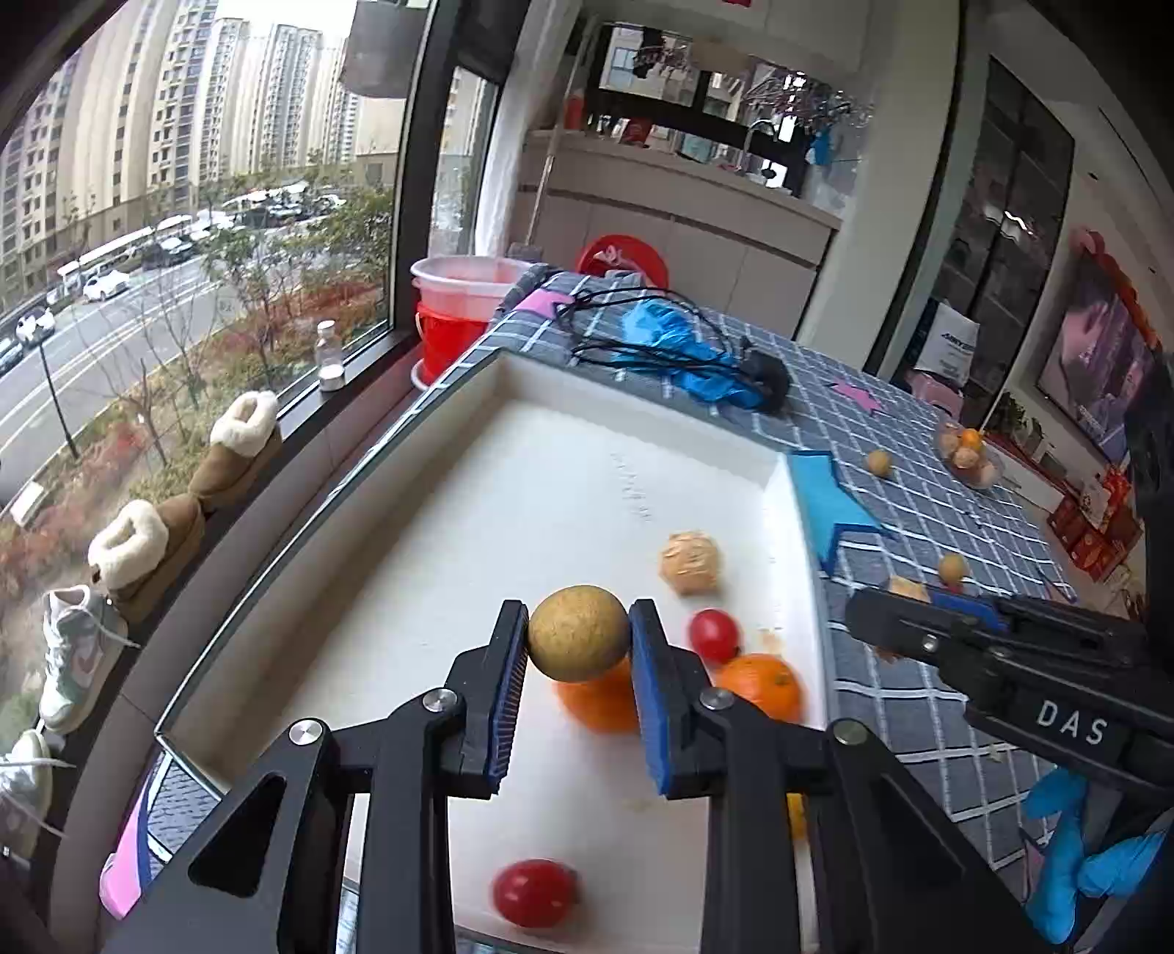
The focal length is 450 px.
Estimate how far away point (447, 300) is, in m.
1.003
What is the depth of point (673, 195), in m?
1.271
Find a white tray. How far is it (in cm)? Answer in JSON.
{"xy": [536, 481], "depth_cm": 24.5}
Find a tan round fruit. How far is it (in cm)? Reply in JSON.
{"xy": [577, 637], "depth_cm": 10.3}
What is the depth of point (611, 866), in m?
0.111
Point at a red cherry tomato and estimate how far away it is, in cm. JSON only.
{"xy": [552, 882], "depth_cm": 9.1}
